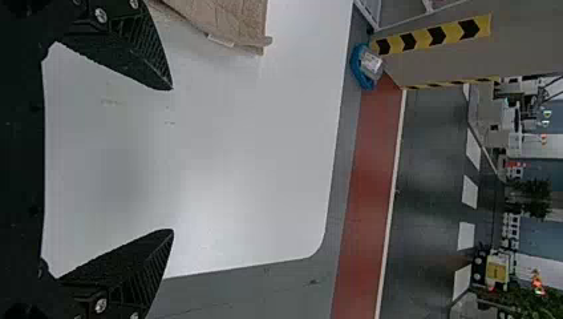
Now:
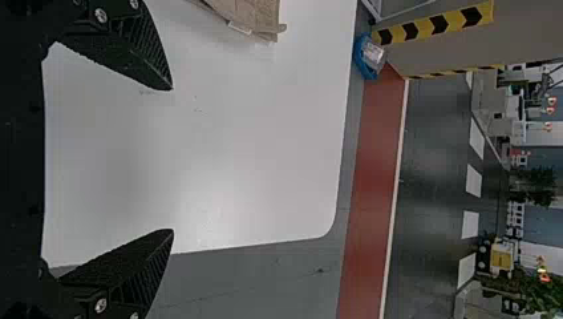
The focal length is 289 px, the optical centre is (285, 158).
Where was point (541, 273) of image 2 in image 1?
[536, 286]
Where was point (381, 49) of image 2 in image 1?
[379, 59]
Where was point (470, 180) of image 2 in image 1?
[466, 190]
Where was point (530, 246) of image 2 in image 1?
[525, 258]
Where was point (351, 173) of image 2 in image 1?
[346, 182]
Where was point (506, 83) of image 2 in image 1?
[503, 95]
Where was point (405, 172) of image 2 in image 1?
[401, 182]
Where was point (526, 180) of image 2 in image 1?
[521, 191]
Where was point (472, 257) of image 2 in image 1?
[467, 268]
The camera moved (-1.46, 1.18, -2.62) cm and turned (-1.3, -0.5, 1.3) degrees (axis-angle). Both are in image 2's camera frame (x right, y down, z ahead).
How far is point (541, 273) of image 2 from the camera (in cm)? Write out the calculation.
In image 1: (536, 286)
Lens distortion: small
With the camera's turn undone = (536, 286) rotated by (1.3, 0.5, -1.3) degrees = (541, 273)
Shift in x = 541 − 541 = 0 px, too small to triangulate
Estimated depth ≈ 725.6 cm
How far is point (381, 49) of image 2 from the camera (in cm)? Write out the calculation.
In image 1: (379, 59)
Lens distortion: small
With the camera's turn undone = (379, 59) rotated by (1.3, 0.5, -1.3) degrees = (380, 49)
Shift in x = 380 − 381 = -1 px, too small to triangulate
Estimated depth ≈ 211.2 cm
